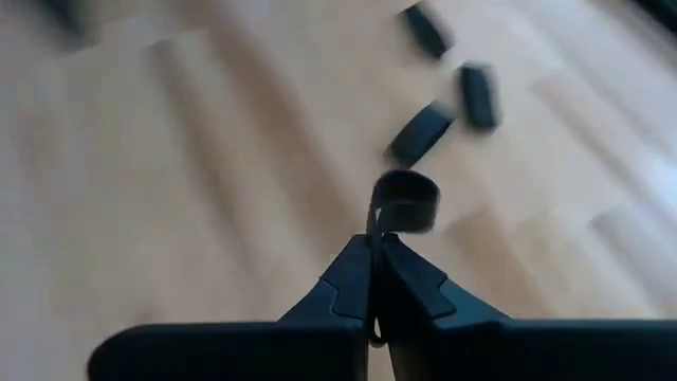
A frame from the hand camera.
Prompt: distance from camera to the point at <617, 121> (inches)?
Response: 10.4 in

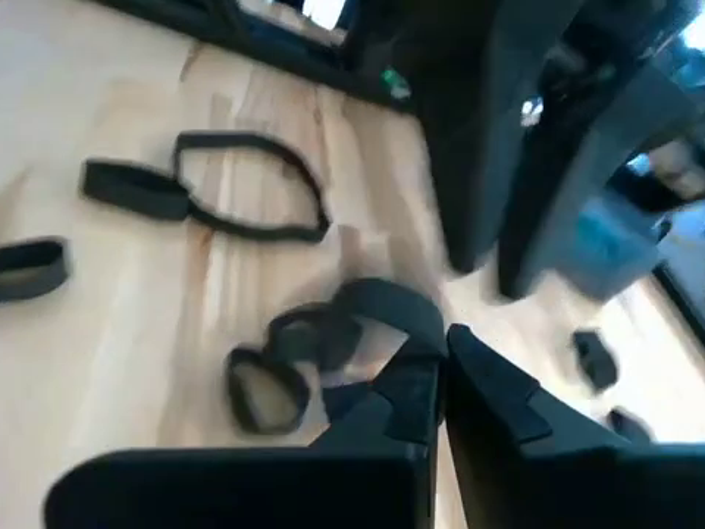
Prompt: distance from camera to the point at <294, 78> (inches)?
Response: 20.2 in

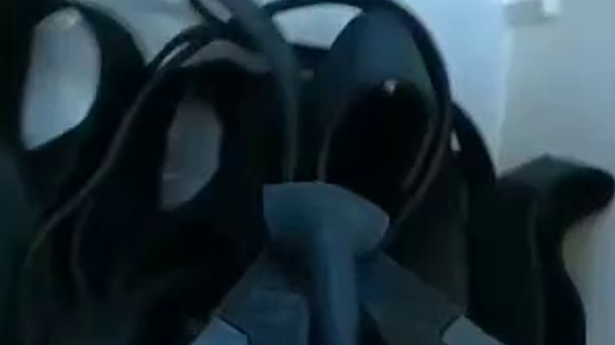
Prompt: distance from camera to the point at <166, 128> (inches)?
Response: 6.3 in

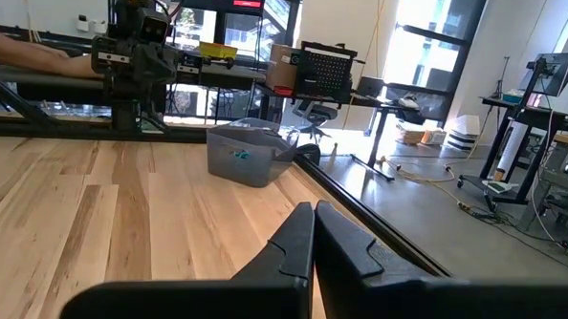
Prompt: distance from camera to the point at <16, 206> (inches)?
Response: 15.5 in

